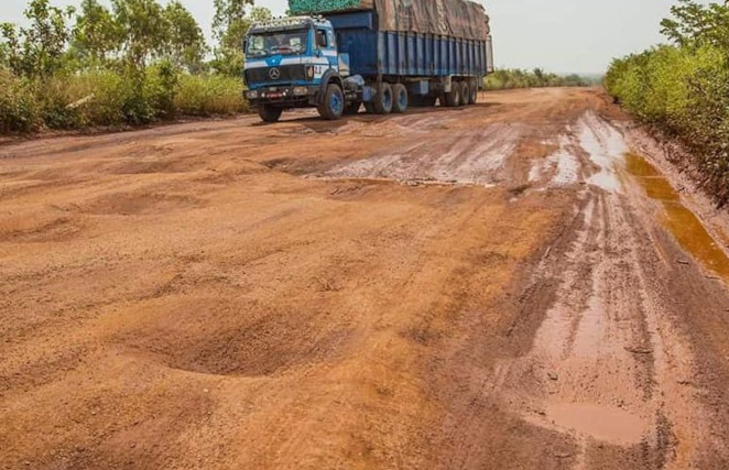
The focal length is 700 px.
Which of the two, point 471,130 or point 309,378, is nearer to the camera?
point 309,378

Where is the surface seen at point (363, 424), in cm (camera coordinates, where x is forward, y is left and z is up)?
(309, 0, -83)

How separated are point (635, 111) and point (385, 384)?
17651 mm

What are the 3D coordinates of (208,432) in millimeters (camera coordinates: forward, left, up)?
(2935, 655, -828)

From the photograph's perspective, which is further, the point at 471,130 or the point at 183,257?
the point at 471,130

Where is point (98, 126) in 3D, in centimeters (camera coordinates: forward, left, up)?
(1702, 655, 269)

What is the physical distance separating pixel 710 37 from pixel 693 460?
8794mm

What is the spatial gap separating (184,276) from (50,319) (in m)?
1.03

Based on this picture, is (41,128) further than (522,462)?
Yes

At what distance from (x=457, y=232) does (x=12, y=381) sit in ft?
13.9

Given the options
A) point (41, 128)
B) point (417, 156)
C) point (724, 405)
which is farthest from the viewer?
point (41, 128)

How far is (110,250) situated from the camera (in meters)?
5.37

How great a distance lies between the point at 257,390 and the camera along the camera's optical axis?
10.9ft

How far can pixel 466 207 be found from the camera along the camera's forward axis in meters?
7.66

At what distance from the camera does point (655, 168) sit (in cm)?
1144

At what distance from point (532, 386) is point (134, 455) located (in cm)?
204

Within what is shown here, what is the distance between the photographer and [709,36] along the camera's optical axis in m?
10.2

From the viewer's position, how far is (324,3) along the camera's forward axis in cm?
2027

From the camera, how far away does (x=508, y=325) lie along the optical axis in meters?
4.52

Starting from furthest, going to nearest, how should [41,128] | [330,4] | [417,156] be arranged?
[330,4] → [41,128] → [417,156]

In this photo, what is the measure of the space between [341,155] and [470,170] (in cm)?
219

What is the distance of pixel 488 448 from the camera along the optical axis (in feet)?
10.1

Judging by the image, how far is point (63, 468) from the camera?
263 cm
